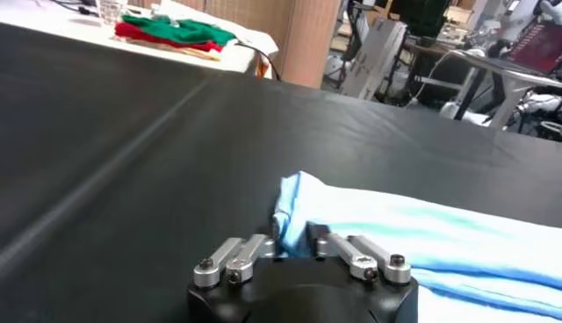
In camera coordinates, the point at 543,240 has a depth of 24.7 centimeters.
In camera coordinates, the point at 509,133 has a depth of 55.4 centimeters.
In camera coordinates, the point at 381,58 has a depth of 227.6 centimeters.
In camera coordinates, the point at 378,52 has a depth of 236.5 centimeters.
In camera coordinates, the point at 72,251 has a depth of 19.1 centimeters.
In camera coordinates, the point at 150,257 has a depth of 19.8 centimeters.
